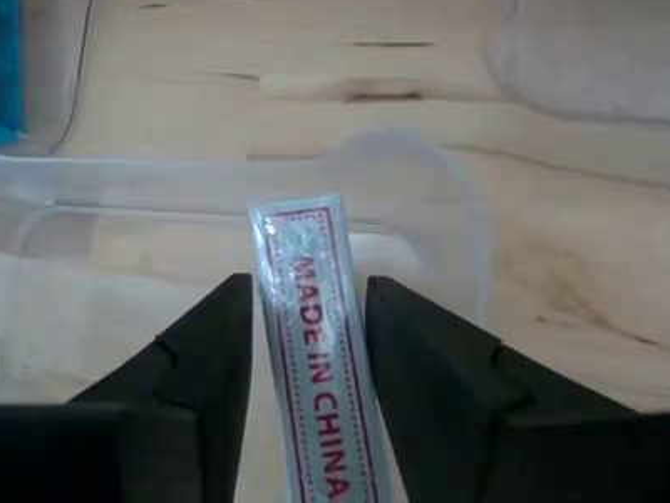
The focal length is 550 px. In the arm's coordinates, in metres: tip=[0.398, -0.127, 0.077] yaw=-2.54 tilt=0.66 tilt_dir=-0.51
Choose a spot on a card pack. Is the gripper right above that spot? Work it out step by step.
Card pack: pixel (309, 339)
Where the gripper would land: (311, 296)
Gap right in the image ≈ 0.002 m
Gap up in the image ≈ -0.008 m
Image right, in the arm's axes = (cos(yaw), sin(yaw)) = (cos(-2.54), sin(-2.54)) = (-0.824, -0.566)
Image up, in the arm's axes = (-sin(yaw), cos(yaw)) = (0.566, -0.824)
Move = gap right · image right + gap up · image up = 0.002 · (-0.824, -0.566) + (-0.008) · (0.566, -0.824) = (-0.006, 0.005) m
Goal = tip + move = (0.398, -0.127) + (-0.006, 0.005) = (0.392, -0.122) m
Distance to move = √((-0.006)² + 0.005²) = 0.008 m
Lined up (within 0.02 m)? 0.008 < 0.02, so yes
